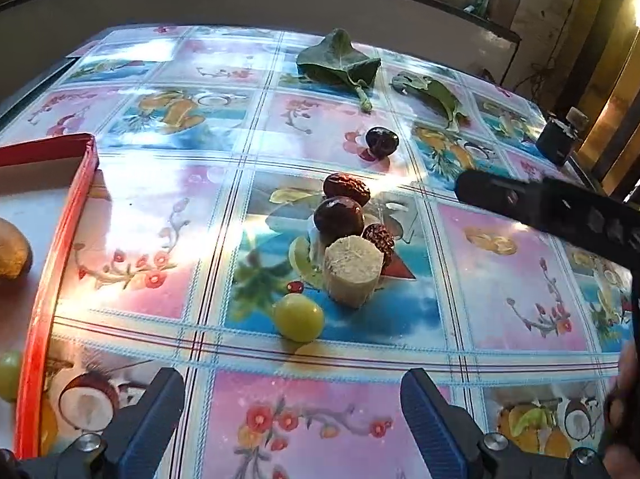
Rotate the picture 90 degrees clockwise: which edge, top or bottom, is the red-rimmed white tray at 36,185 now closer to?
top

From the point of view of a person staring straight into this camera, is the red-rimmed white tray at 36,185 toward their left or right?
right

